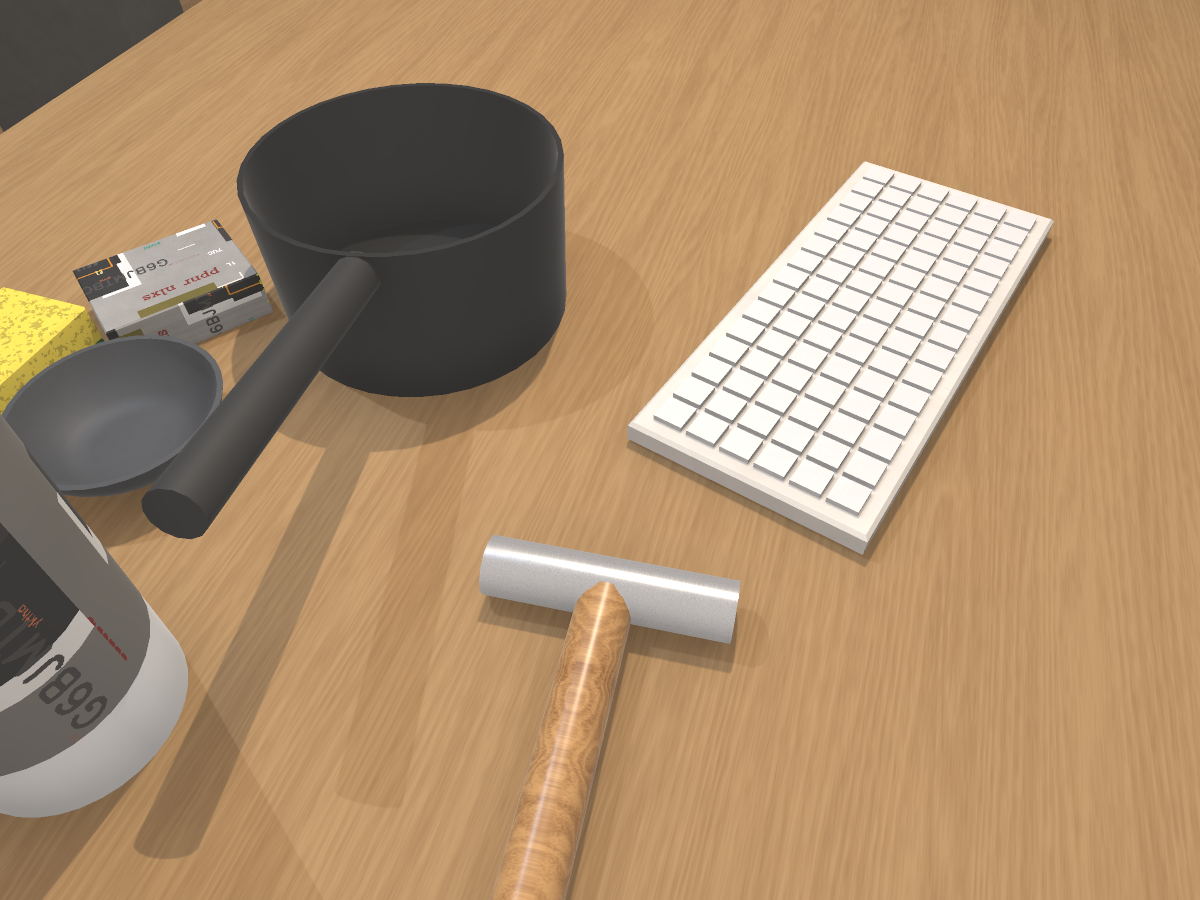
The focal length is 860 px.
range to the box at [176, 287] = 0.491 metres
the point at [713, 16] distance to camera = 0.790 metres
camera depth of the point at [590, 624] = 0.350 metres
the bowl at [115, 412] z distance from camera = 0.461 metres
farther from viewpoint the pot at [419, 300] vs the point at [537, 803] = the pot at [419, 300]
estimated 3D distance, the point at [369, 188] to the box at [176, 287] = 0.132 metres
